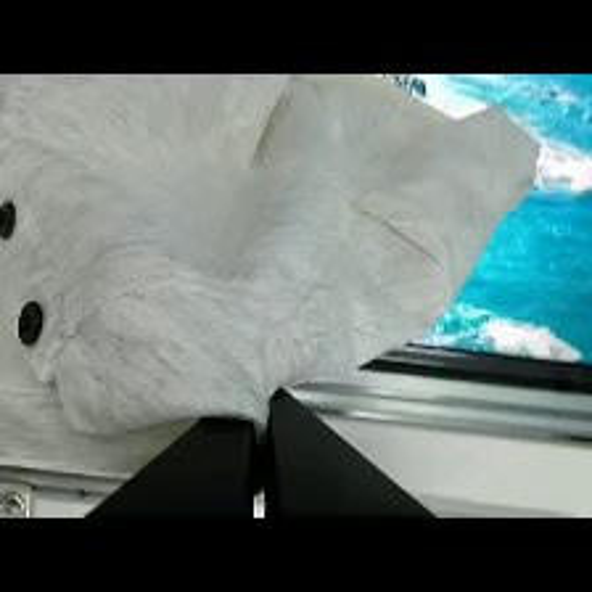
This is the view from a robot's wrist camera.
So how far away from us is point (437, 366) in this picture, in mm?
Estimated at 490 millimeters.

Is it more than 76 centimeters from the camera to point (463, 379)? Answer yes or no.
No

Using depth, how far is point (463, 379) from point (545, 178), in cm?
roughly 16.7 centimeters

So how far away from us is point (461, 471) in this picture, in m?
Approximately 0.502 meters.

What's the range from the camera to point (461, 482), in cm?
The depth is 50.4 centimeters.

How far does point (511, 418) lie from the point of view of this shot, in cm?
Roughly 49.4 centimeters from the viewpoint.

